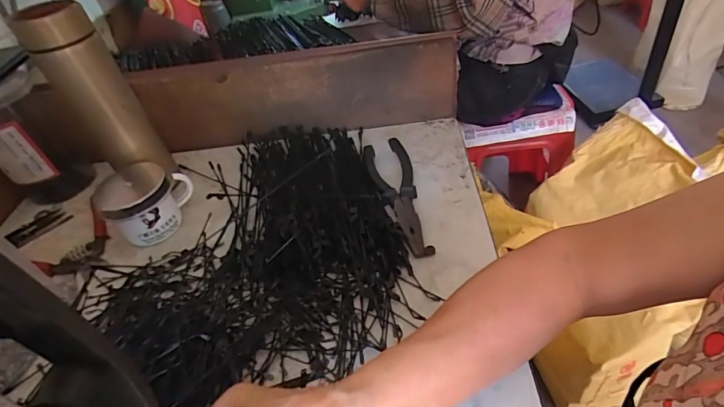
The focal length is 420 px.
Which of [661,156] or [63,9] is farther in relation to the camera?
[661,156]

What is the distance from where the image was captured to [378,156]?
1.765 feet

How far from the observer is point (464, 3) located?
0.685 metres

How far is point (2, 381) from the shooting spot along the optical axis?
383mm

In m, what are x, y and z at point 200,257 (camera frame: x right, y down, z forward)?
(-0.167, 0.057, 0.459)

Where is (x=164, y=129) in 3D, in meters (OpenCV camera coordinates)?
(-0.263, -0.100, 0.589)

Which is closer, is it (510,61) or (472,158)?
(510,61)

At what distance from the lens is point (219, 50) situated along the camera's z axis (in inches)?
30.72

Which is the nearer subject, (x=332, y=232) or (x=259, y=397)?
(x=259, y=397)

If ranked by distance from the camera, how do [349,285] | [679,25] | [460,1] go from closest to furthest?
[349,285], [460,1], [679,25]

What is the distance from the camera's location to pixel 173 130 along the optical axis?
0.591 m

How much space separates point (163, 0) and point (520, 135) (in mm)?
797

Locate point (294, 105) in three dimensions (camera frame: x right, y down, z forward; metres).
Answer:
(-0.089, -0.132, 0.574)

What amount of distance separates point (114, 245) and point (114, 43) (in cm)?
48.0

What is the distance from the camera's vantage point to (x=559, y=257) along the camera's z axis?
29.8 centimetres

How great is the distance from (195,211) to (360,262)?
23.3 cm

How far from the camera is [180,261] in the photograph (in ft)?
1.514

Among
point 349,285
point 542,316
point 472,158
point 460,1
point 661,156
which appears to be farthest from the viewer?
point 472,158

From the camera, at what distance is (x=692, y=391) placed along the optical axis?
20.5 cm

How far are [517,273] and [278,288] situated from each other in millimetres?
220

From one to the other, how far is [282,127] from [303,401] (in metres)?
0.421

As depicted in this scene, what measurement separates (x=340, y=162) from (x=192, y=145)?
8.85 inches

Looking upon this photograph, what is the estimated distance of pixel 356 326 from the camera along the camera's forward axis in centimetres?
36.7
